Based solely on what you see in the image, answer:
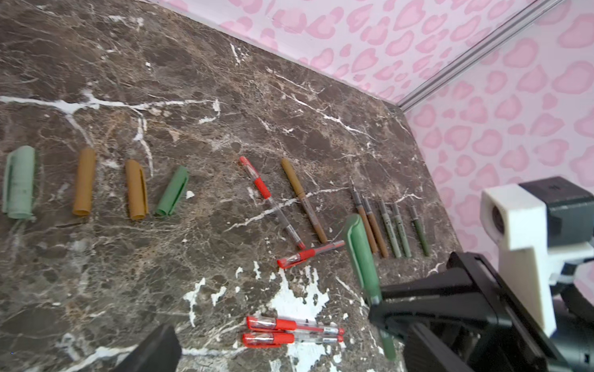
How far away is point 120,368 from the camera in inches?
2.77

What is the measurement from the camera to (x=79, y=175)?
23.6 centimetres

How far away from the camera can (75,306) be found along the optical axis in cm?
21.2

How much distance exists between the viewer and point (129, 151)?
28.7cm

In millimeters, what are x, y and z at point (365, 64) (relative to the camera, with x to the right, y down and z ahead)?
(176, -297, 702)

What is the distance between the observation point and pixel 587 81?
62.9 cm

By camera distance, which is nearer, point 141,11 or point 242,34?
point 141,11

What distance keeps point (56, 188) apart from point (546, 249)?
0.373m

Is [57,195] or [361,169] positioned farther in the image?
[361,169]

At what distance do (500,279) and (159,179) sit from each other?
33.3cm

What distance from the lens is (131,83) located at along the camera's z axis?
318mm

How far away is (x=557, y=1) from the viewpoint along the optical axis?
650 mm

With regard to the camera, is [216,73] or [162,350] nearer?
[162,350]

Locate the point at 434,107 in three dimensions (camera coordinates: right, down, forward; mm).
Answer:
(441, -237, 873)

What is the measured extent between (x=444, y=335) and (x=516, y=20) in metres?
0.831

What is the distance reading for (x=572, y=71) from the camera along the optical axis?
646 mm

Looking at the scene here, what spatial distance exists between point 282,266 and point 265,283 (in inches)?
1.19

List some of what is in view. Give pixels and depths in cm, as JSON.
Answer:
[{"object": "tan capped pen", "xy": [303, 198], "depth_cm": 41.7}, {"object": "sage-green capped pen", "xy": [365, 265], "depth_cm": 20.0}]
